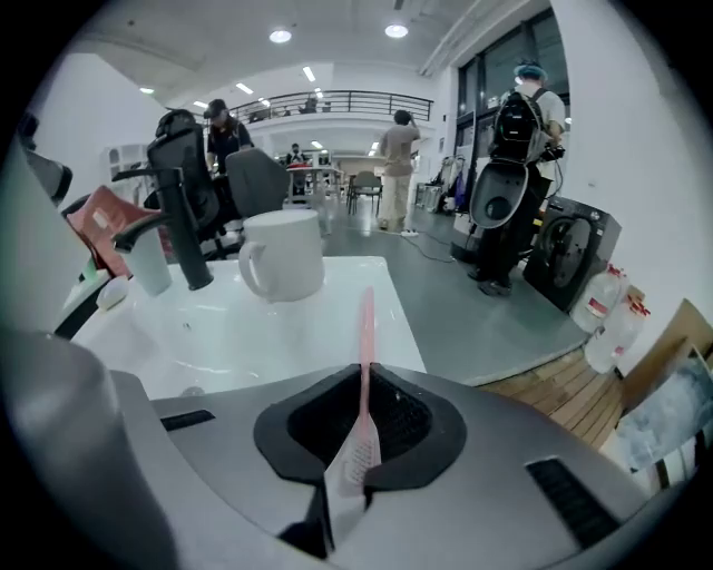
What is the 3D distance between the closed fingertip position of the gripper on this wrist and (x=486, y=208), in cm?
122.0

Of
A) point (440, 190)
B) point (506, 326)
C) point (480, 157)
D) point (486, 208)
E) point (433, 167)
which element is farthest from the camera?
point (433, 167)

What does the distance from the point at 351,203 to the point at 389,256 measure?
2.082 m

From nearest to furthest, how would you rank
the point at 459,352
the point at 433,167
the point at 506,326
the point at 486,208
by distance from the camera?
the point at 459,352, the point at 506,326, the point at 486,208, the point at 433,167

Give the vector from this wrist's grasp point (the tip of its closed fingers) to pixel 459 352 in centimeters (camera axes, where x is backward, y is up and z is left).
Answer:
(-55.7, -25.5, -43.1)

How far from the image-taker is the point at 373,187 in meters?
2.596

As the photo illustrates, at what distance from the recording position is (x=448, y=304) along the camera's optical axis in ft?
3.089

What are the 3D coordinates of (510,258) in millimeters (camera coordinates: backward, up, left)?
(-904, 165, -971)

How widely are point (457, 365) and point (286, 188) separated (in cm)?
123.6

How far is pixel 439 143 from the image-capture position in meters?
3.713

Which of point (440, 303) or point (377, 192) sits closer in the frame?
point (440, 303)

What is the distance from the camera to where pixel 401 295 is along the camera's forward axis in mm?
997

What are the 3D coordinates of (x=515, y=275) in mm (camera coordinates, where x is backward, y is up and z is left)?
(-1328, 80, -1482)

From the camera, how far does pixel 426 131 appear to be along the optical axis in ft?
12.997

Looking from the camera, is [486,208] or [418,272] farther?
[418,272]

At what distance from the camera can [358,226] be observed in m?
2.278

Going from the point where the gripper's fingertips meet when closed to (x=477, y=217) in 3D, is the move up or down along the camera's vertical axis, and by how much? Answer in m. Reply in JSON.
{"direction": "up", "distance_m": 0.464}

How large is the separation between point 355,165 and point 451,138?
331.2cm

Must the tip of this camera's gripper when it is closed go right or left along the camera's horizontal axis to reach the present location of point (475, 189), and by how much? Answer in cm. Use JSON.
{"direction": "right", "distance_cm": 70.9}

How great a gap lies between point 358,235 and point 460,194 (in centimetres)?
310.1

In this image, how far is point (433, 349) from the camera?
683mm

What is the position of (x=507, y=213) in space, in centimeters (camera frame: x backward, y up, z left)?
(-77.0, 41.6, -84.0)

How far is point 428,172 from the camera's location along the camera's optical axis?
4.539m

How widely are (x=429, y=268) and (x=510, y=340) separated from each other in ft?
2.555

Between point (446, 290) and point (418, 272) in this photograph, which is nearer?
point (446, 290)

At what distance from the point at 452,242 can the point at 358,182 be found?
75.33 inches

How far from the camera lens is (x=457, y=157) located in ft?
10.329
